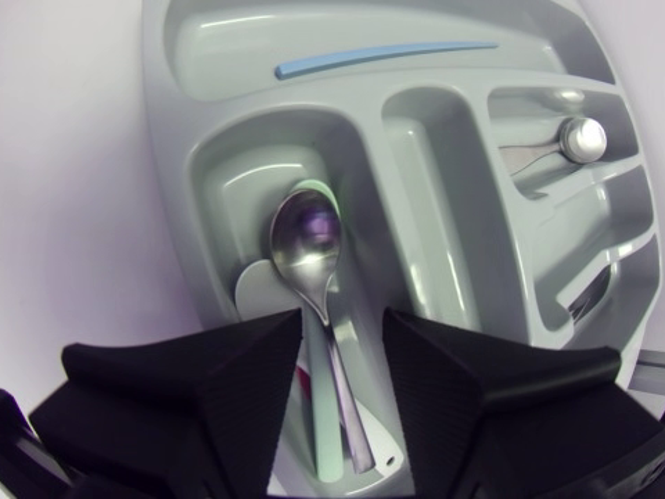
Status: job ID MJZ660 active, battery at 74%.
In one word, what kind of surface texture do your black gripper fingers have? Ridged
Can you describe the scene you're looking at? I see a grey cutlery tray with several compartments on a pale surface, and my black gripper fingers are at the bottom of the view. Metal and plastic utensils lie in the compartments, including a shiny spoon on top of pale green and white ones. A slim blue item and some more metal cutlery sit in other compartments.
Is the spoon located at (306, 239) less than 5 centimeters away from where the picture was taken? no
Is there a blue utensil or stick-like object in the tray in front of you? Yes, a thin blue object is lying in the tray's top compartment.
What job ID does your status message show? The status message shows job ID MJZ660.
